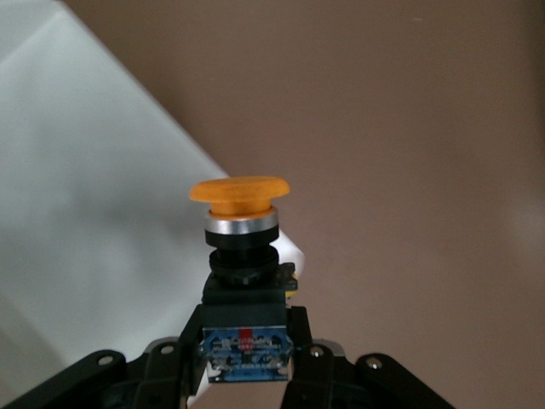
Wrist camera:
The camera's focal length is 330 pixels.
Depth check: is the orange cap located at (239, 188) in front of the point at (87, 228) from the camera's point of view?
yes
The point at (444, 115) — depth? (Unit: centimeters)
about 39.3 centimeters
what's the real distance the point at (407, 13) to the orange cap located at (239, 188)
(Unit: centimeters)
about 38.1 centimeters
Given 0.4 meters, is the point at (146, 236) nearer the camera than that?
yes
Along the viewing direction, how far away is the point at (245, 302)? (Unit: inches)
about 5.0 inches
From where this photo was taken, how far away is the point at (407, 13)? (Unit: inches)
about 15.2 inches
